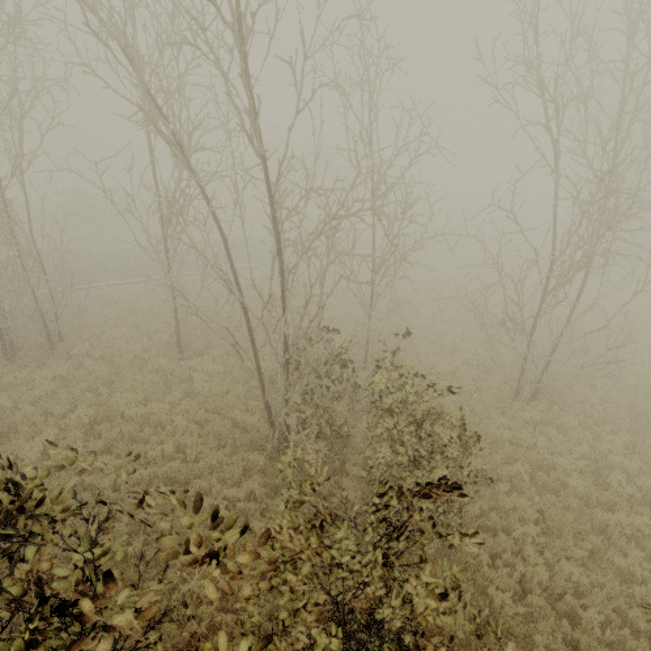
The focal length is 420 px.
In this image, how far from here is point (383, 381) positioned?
238 inches

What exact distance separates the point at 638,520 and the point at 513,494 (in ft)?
8.17

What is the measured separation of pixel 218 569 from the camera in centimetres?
207

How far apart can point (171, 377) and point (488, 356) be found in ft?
36.7

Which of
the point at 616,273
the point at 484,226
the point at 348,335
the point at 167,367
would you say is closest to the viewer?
the point at 167,367

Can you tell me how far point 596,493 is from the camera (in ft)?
30.2

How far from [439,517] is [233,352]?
1007 centimetres

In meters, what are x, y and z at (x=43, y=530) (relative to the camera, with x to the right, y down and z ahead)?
(-1.73, 1.27, 2.58)

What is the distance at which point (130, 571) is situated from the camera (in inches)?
267

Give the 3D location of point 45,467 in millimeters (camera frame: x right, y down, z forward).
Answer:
(-6303, 3230, 9518)

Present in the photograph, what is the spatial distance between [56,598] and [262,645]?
4.72 ft

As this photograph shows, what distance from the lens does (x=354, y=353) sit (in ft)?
50.3

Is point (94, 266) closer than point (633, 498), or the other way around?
point (633, 498)

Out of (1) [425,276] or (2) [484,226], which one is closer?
(1) [425,276]

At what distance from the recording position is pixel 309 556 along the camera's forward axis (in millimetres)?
2646

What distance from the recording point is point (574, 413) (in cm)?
1174

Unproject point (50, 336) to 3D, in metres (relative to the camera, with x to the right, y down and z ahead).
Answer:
(-9.10, 0.43, 14.32)

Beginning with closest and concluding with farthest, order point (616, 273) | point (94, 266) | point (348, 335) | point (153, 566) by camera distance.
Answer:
point (153, 566) → point (348, 335) → point (94, 266) → point (616, 273)

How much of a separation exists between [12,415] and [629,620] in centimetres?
1399

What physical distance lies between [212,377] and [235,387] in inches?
42.7

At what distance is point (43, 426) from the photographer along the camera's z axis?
10.8 metres

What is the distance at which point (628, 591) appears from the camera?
7.11 meters

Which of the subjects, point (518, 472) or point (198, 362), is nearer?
point (518, 472)
